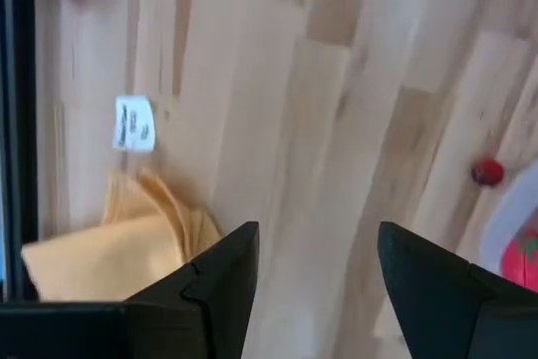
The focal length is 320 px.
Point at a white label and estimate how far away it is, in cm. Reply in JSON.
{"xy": [134, 131], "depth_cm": 29.0}
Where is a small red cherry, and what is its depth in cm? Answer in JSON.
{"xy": [488, 171], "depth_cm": 24.6}
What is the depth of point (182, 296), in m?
0.06
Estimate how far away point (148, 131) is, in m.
0.29
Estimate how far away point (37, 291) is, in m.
0.35
